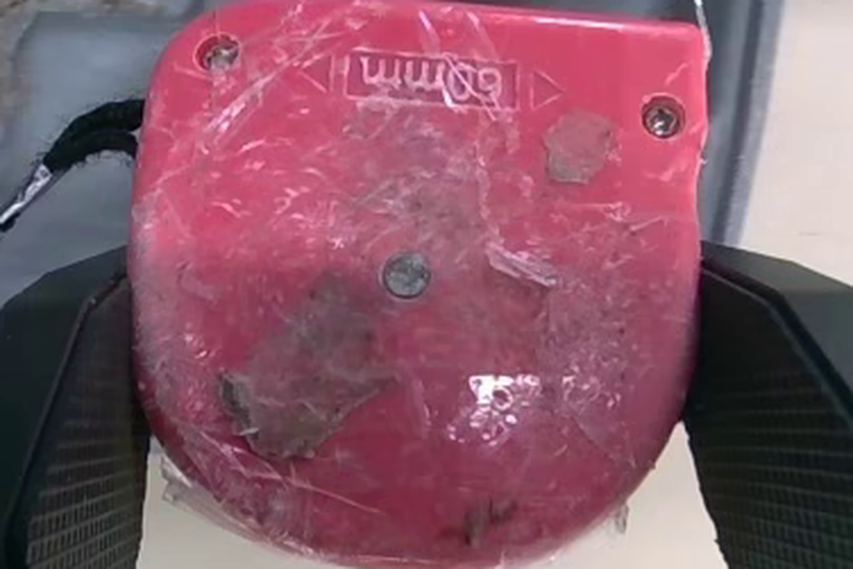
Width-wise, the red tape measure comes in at 5.5 centimeters.
